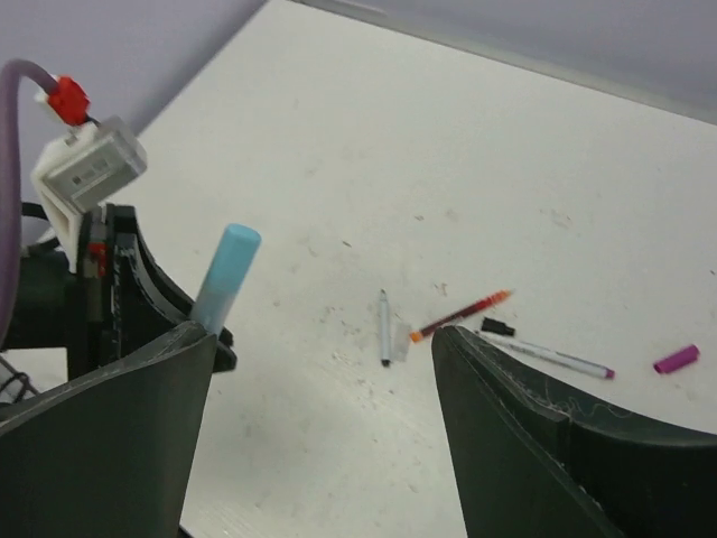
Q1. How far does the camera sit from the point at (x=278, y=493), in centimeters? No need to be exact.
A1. Estimated at 47 cm.

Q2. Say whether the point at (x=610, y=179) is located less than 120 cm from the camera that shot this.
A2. yes

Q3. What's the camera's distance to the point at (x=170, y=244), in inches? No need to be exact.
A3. 25 in.

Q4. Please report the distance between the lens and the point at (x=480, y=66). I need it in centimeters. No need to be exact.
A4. Approximately 70 cm.

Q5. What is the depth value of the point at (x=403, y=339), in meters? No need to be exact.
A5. Roughly 0.53 m.

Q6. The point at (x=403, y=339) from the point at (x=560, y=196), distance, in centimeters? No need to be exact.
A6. Somewhere around 25 cm.

